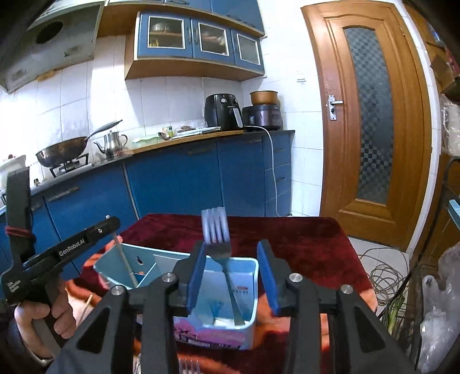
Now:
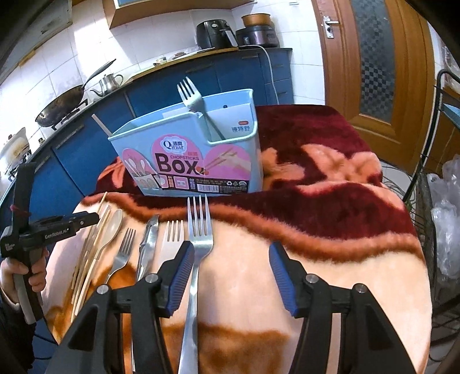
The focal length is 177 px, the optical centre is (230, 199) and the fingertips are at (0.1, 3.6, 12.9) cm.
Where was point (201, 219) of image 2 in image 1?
[192, 372]
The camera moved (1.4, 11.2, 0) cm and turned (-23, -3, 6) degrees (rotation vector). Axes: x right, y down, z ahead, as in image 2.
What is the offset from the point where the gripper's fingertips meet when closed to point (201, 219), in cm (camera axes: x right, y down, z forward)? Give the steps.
In image 1: (192, 372)
Lens distortion: too large to triangulate
Estimated depth ~ 18.3 cm
Right of the camera = (x - centre x) * depth / focal length = (201 - 230) * 18.3 / 177 = -3.0 cm
Down from the camera = (y - centre y) * depth / focal length = (219 - 199) * 18.3 / 177 = 2.1 cm
Offset = (right, down, depth) - fingertips = (-3.0, 2.1, 18.3) - (0.1, 3.6, 12.9) = (-3.1, -1.5, 5.4) cm
Between the fingers? no
